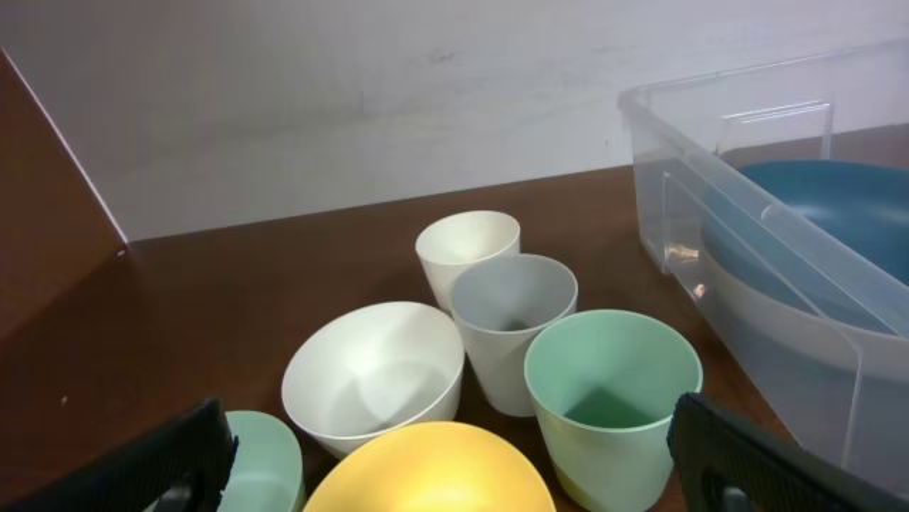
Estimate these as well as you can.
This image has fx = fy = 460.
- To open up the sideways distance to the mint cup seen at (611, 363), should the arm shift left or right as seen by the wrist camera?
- left
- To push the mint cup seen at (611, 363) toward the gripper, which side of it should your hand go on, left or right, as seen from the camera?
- right
